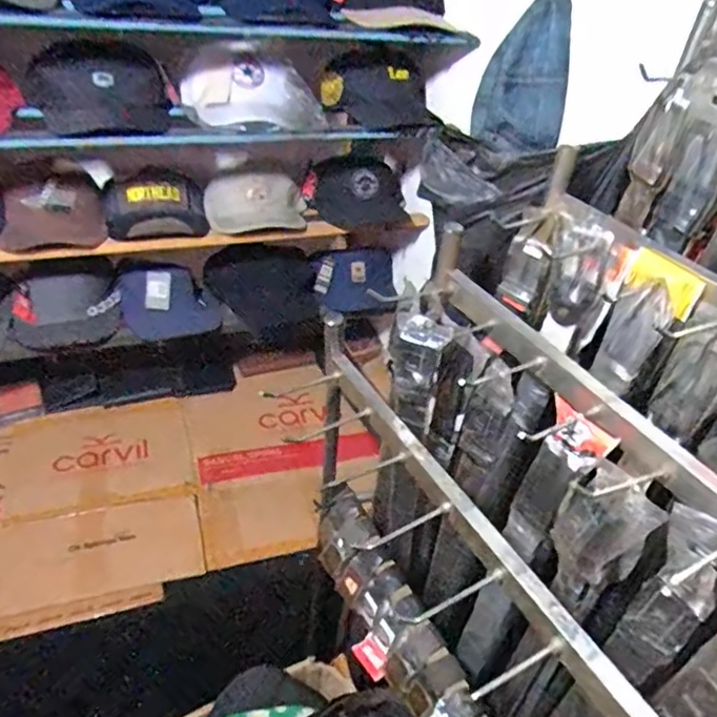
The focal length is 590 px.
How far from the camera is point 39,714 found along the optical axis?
959 mm

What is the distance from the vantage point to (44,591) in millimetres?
948

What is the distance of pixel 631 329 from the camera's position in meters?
0.56

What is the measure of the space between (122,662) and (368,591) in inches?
19.01

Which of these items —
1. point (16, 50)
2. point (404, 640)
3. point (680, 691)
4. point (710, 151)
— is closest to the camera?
point (680, 691)

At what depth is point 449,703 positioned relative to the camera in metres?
0.67

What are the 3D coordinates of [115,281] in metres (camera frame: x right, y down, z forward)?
(-0.457, -0.145, 1.113)

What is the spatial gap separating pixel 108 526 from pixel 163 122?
710 millimetres

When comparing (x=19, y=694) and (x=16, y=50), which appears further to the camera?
(x=19, y=694)

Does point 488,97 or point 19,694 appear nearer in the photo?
point 488,97

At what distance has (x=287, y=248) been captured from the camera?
4.164ft

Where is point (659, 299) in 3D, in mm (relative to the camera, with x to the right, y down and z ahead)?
(274, -54, 539)

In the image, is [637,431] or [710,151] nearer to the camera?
[637,431]

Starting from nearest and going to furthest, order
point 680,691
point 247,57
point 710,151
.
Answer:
point 680,691
point 710,151
point 247,57

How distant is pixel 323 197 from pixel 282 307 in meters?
0.27

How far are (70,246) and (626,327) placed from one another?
881 millimetres

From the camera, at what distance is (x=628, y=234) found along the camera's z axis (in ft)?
1.87

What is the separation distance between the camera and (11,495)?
108.5 cm

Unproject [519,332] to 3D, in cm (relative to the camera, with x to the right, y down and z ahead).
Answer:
(16.1, -2.6, 59.1)

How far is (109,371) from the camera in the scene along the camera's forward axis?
1209 mm

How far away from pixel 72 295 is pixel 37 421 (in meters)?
0.31

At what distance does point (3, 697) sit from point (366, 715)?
61.7 cm

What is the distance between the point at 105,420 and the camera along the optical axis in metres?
1.23
